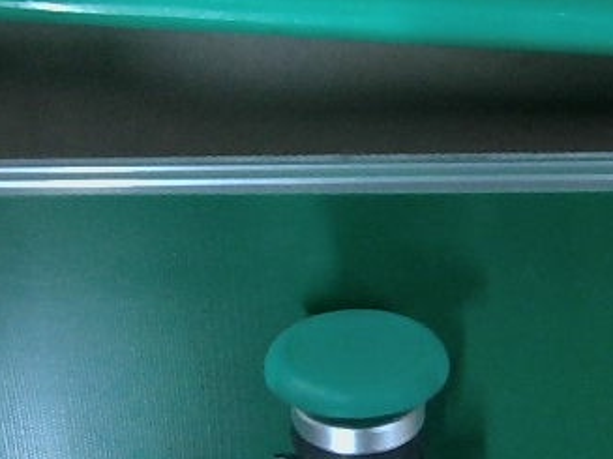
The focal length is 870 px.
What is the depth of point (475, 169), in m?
0.194
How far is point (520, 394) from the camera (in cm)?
20.4
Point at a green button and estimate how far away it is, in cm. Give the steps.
Location: (351, 364)
Edge pixels: (265, 364), (448, 364)
Span in the image = 448 - 265 = 183 px
Physical span ~ 4.1 cm
Distance = focal length * physical span / span in the image = 870 * 4.1 / 183 = 19.5 cm
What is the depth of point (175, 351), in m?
0.201
